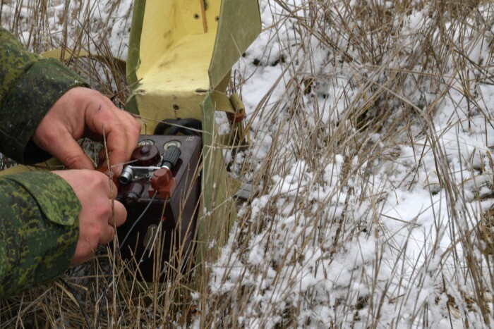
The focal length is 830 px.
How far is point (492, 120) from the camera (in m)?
1.354
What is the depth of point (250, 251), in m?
1.099
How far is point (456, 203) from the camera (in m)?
0.938
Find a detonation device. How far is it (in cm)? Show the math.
Position in the image: (160, 204)
Edge pixels: (152, 280), (169, 135)
Apparent size = √((169 − 152)² + (280 − 135)²) = 146 px
Real size ≈ 19.0 cm
Depth = focal length × real size ÷ apparent size = 830 × 19.0 ÷ 146 = 108.0 cm
